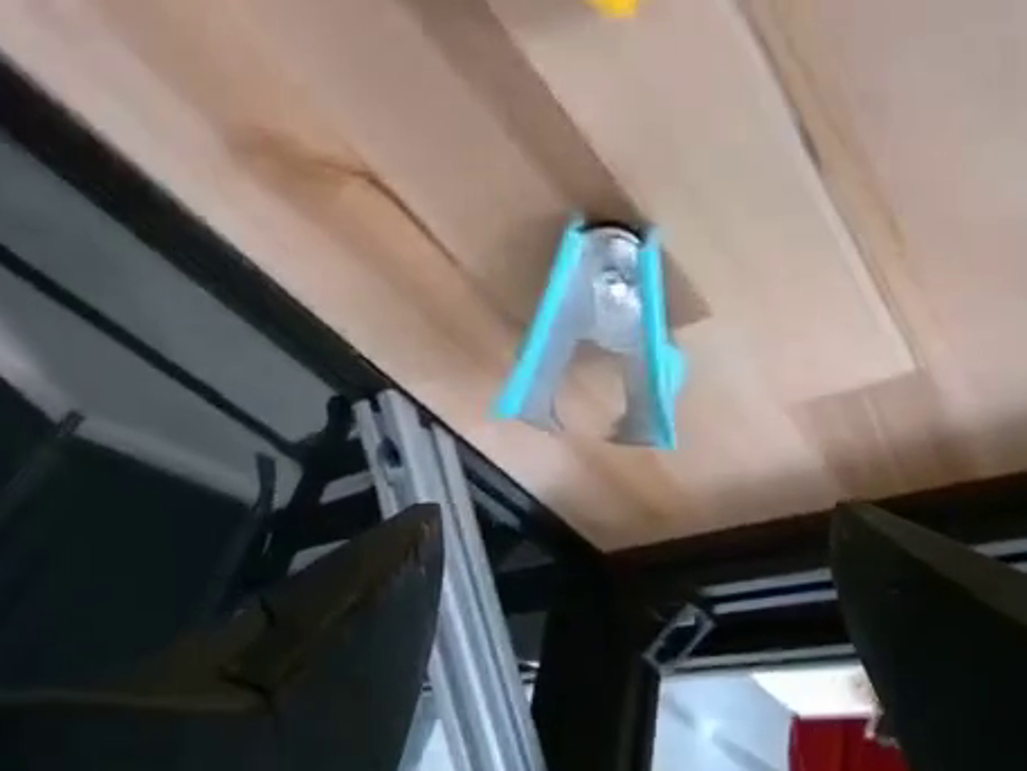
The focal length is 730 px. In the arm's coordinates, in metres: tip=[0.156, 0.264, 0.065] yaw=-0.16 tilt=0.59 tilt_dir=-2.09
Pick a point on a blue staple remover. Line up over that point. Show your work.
Blue staple remover: pixel (601, 338)
Where the gripper would land: (709, 228)
Gap right in the image ~ -0.020 m
Gap up in the image ~ -0.023 m
Image right, in the arm's axes = (cos(yaw), sin(yaw)) = (cos(-0.16), sin(-0.16)) = (0.987, -0.159)
Image up, in the arm's axes = (-sin(yaw), cos(yaw)) = (0.159, 0.987)
Move = gap right * image right + gap up * image up = -0.020 * (0.987, -0.159) + (-0.023) * (0.159, 0.987) = (-0.023, -0.020) m
Target = tip + move = (0.156, 0.264) + (-0.023, -0.020) = (0.133, 0.244) m
Length of the move = sqrt((-0.023)**2 + (-0.020)**2) = 0.030 m
Lined up already (within 0.02 m)? 0.030 >= 0.02, so no
